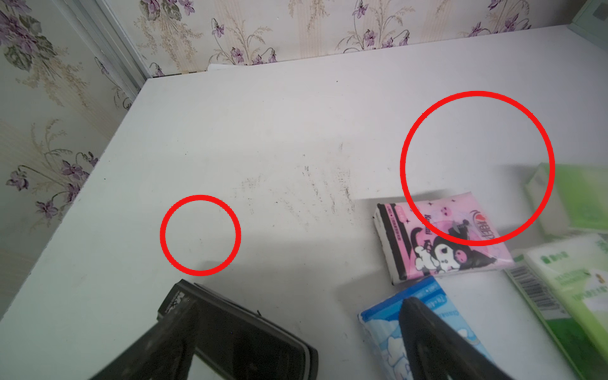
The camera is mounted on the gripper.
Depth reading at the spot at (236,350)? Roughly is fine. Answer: The spot at (236,350) has a depth from the camera of 4 inches.
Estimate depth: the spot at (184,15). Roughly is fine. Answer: Looking through the camera, the spot at (184,15) is about 14 inches away.
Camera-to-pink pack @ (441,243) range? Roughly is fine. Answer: The depth of the pink pack @ (441,243) is 6 inches.
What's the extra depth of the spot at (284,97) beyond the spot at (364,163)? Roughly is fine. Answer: The depth of the spot at (284,97) exceeds that of the spot at (364,163) by 3 inches.
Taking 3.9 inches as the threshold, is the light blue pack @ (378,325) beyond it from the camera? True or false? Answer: true
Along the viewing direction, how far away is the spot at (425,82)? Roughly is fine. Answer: The range from the camera to the spot at (425,82) is 11 inches.
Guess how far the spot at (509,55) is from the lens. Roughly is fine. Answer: The picture puts the spot at (509,55) at a depth of 12 inches.
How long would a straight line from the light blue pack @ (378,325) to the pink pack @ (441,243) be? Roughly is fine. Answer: The direct distance between the light blue pack @ (378,325) and the pink pack @ (441,243) works out to 3 inches.
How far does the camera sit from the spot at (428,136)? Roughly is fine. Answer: The depth at the spot at (428,136) is 9 inches.
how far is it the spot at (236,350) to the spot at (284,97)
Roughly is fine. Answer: The direct distance between the spot at (236,350) and the spot at (284,97) works out to 11 inches.
